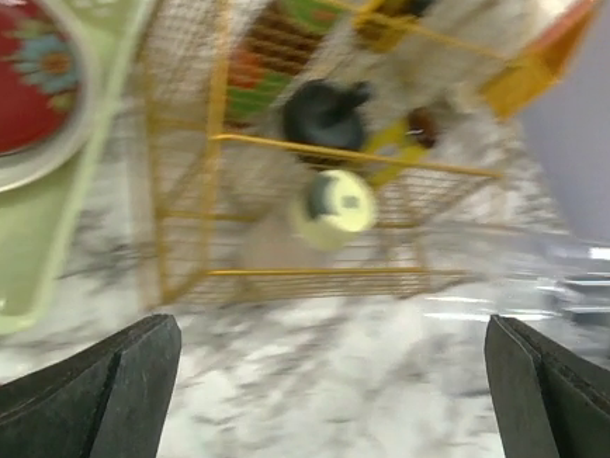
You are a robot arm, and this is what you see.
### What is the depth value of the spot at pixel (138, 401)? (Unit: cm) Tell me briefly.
That's 12.1 cm.

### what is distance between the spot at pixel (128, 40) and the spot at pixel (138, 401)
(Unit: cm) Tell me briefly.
It comes to 34.0 cm.

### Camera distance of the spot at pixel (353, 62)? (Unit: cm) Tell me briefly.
That's 44.1 cm.

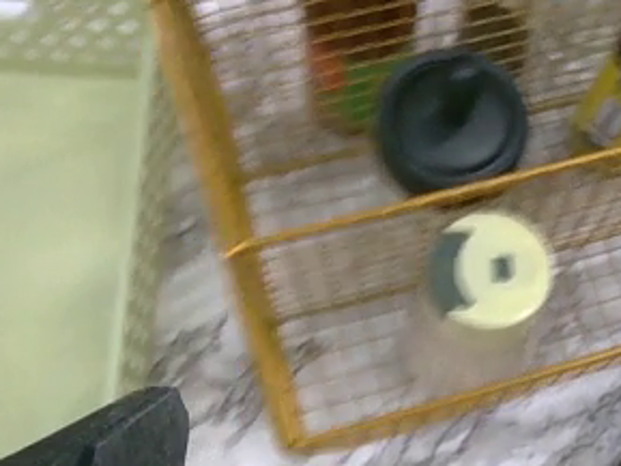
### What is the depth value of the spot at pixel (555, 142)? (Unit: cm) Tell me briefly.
That's 47.5 cm.

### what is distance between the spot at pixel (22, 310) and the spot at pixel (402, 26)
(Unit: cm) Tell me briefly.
It comes to 25.1 cm.

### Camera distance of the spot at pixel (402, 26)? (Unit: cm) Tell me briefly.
That's 36.0 cm.

